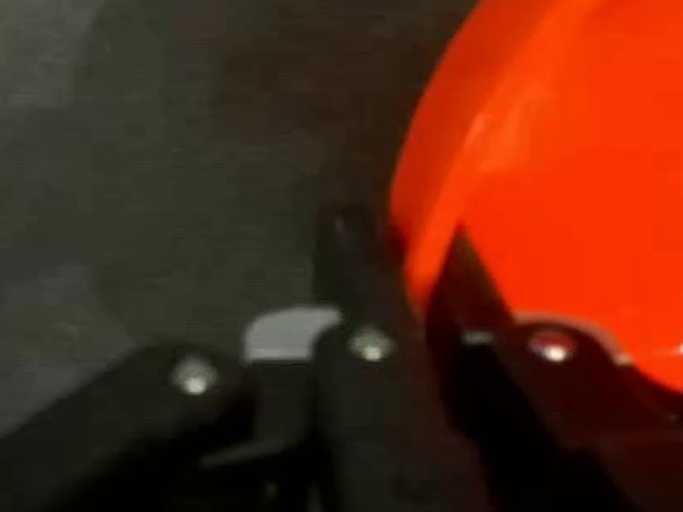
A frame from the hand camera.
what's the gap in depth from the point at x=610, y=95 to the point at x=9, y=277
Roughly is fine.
around 71 mm
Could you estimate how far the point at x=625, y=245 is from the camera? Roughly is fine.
around 193 mm
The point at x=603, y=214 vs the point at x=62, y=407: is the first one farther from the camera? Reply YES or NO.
YES
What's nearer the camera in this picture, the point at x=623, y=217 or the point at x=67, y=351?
the point at x=623, y=217
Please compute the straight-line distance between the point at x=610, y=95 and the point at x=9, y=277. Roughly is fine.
around 131 mm
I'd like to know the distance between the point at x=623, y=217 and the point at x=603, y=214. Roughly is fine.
around 4 mm
